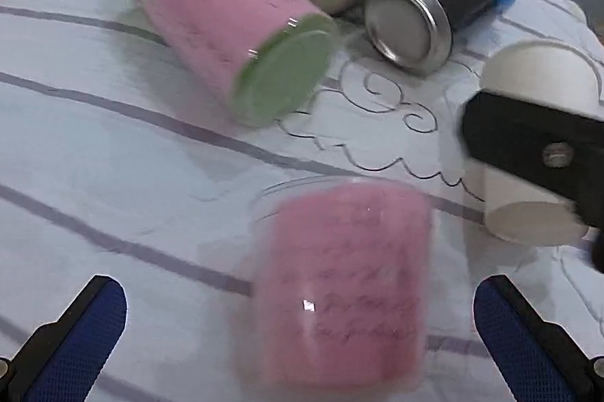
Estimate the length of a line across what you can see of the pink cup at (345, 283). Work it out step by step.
True size ≈ 5.4 cm
Endpoints: (256, 280), (425, 286)
Apparent size = √((425 − 256)² + (286 − 280)²) = 169 px
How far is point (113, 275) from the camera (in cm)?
16.3
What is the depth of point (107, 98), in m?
0.21
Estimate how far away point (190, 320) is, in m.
0.16
